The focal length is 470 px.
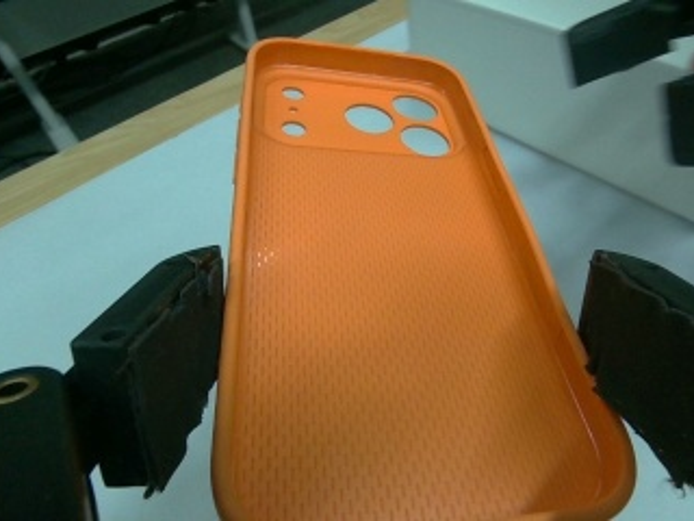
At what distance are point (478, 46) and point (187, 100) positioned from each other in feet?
0.989

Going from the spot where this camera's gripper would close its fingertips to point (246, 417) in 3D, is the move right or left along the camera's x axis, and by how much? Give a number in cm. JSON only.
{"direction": "left", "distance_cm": 3.1}

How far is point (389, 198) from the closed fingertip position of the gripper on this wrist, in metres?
0.027

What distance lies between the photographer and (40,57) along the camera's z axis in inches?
58.01

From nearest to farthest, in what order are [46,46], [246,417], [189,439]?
[246,417], [189,439], [46,46]

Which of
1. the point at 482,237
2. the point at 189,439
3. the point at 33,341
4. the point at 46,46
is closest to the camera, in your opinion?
the point at 482,237

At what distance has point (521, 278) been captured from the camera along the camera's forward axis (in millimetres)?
110

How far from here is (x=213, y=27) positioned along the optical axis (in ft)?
6.606

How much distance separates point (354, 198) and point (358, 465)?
67mm

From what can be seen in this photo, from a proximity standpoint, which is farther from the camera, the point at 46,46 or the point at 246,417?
the point at 46,46

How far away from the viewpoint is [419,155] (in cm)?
14.4

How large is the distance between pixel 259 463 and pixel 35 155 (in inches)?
70.29

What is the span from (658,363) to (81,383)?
0.272ft

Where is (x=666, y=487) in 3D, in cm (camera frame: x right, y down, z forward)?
(14.3, 10.1, 20.4)

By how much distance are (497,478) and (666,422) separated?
0.098 feet

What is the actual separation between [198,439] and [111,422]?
19.4cm

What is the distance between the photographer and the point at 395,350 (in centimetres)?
9.7

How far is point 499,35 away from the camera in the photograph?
31.2 centimetres

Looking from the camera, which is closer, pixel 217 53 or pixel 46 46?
pixel 46 46

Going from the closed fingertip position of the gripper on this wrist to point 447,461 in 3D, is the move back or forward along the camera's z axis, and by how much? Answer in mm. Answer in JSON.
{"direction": "back", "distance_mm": 28}

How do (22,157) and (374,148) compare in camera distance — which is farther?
(22,157)

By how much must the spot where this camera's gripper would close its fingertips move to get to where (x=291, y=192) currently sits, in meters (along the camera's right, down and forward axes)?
(-0.027, -0.025, 0.008)

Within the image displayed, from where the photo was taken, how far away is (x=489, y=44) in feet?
1.059

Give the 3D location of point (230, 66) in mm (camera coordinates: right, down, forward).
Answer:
(-439, -737, 1797)

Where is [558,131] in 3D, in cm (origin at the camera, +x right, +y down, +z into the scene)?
(14.8, -9.0, 32.4)

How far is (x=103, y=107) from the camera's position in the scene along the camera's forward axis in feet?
5.531

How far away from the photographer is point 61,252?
34.0 cm
